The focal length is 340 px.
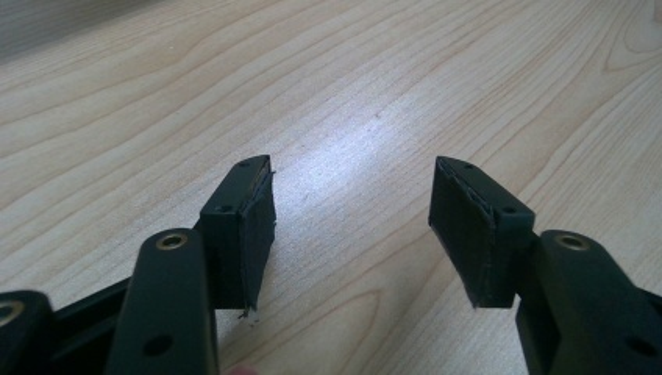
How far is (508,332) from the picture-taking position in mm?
119

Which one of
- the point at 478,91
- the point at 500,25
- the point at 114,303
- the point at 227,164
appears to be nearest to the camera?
the point at 114,303

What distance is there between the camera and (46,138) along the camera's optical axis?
0.12 m

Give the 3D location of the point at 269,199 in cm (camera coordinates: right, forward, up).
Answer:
(-1.8, 9.8, -0.3)

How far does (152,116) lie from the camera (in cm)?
13.0

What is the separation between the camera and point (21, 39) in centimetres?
13.3

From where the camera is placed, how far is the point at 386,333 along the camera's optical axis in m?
0.11

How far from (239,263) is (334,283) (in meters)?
0.05

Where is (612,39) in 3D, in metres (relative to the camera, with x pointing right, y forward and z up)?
(0.165, 0.197, 0.087)

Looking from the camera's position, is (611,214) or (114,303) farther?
(611,214)

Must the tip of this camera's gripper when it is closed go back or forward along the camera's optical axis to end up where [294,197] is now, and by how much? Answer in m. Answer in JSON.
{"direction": "forward", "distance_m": 0.019}

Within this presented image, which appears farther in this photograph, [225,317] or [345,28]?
[345,28]

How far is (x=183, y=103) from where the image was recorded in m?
0.13

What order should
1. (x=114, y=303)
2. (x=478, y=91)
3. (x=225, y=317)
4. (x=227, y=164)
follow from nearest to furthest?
(x=114, y=303)
(x=225, y=317)
(x=227, y=164)
(x=478, y=91)

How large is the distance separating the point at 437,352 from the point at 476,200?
0.203 ft

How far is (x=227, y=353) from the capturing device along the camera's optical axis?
0.337ft

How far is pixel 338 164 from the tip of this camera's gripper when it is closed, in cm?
2.8

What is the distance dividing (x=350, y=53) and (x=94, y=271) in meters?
0.13

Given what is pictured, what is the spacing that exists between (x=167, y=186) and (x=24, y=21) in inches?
3.77

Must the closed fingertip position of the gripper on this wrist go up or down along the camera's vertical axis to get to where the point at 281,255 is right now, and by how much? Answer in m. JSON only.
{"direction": "down", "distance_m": 0.028}

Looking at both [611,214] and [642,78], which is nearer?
[611,214]

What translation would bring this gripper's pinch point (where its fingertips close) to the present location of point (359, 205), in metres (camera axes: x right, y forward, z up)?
(0.006, 0.022, -0.011)

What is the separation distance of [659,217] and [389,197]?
0.411 ft

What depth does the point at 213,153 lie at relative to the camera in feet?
0.42

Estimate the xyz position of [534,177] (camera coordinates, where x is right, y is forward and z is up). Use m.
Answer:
(0.089, 0.148, 0.005)

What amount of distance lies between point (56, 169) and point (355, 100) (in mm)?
115

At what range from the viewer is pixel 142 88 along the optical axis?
0.13m
